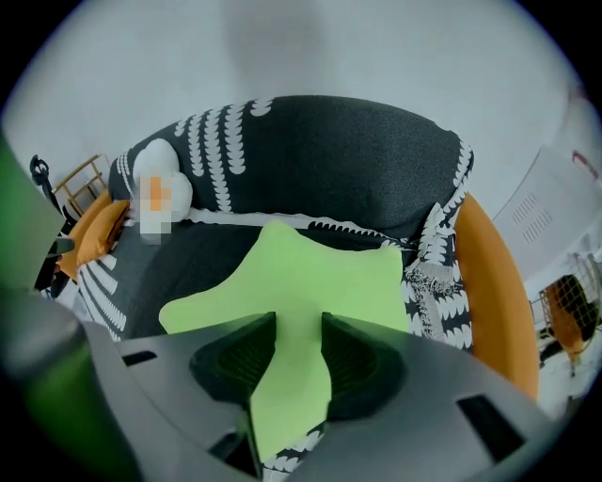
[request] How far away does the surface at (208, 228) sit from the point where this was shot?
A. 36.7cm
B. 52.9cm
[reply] A
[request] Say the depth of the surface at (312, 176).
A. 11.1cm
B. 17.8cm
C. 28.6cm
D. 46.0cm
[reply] C
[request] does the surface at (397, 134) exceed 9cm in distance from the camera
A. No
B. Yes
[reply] B
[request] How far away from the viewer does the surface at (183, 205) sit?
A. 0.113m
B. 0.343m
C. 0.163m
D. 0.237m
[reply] B
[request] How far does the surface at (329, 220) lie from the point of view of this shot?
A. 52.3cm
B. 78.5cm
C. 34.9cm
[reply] C
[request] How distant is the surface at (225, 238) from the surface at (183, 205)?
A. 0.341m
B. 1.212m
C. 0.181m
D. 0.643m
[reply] C
